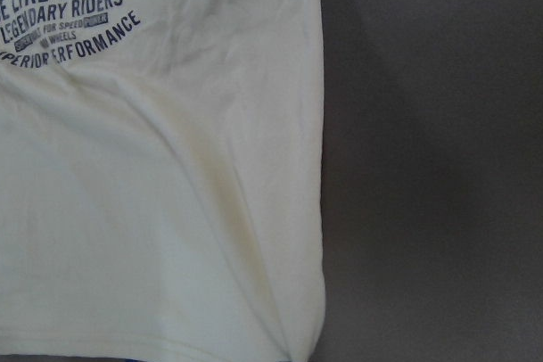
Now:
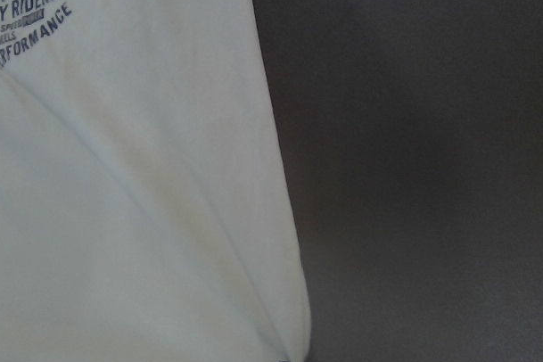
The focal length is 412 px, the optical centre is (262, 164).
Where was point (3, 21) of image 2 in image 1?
[61, 19]
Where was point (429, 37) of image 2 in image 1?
[527, 43]
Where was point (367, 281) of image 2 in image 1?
[449, 303]
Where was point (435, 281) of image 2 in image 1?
[526, 305]
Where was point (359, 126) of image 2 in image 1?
[446, 136]
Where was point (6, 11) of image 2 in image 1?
[65, 9]
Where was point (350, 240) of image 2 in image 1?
[432, 258]
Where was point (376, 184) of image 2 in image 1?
[463, 199]
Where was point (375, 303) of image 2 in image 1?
[457, 327]
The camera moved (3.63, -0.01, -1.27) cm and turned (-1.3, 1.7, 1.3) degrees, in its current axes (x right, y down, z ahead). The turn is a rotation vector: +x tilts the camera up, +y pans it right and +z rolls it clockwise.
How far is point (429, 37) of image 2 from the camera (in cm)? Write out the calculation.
Match in image 1: (527, 43)
Lens distortion: small
With the camera's turn undone = (527, 43) rotated by (1.3, -1.7, -1.3) degrees = (509, 29)
Shift in x = 509 − 429 = 80 px
Pixels from centre = 509 − 262 = 247 px
Depth = (focal length × move right − pixels from centre × move ahead) ÷ shift = (412 × 3.63 − 247 × (-1.27)) ÷ 80 = (1495.56 − (-313.69)) ÷ 80 = 1809.25 ÷ 80 = 22.6 cm
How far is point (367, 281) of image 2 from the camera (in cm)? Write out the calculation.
Match in image 1: (449, 303)
Lens distortion: small
With the camera's turn undone = (449, 303) rotated by (1.3, -1.7, -1.3) degrees = (436, 287)
Shift in x = 436 − 367 = 69 px
Pixels from centre = 436 − 262 = 174 px
Depth = (focal length × move right − pixels from centre × move ahead) ÷ shift = (412 × 3.63 − 174 × (-1.27)) ÷ 69 = (1495.56 − (-220.98)) ÷ 69 = 1716.54 ÷ 69 = 24.9 cm
